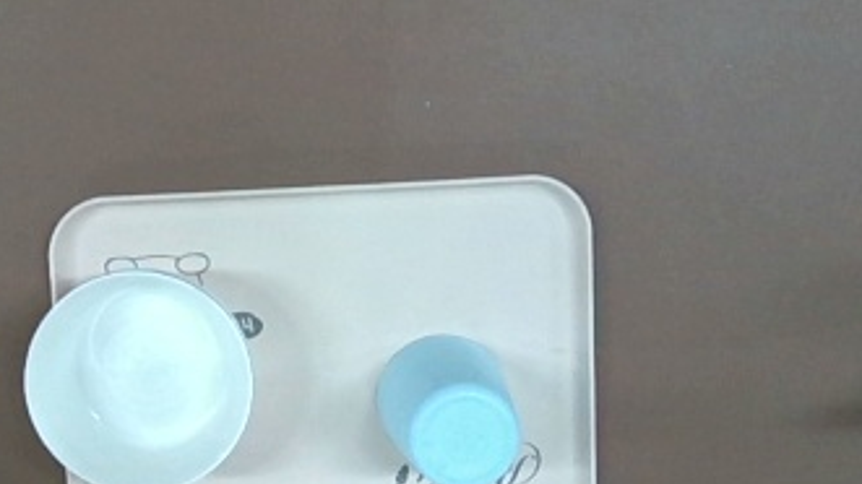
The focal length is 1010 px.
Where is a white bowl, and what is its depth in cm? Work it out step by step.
Position in the image: (141, 381)
Opposite edges: (24, 383), (251, 383)
Size in the image = 251 - 24 = 227 px
Physical size: about 11.9 cm
Distance = focal length * physical size / size in the image = 1010 * 11.9 / 227 = 52.9 cm
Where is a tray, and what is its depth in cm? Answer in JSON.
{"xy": [332, 232], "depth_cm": 57.3}
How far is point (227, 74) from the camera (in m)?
0.564
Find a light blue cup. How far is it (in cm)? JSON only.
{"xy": [446, 407], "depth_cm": 49.6}
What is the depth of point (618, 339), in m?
0.583
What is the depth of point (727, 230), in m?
0.576
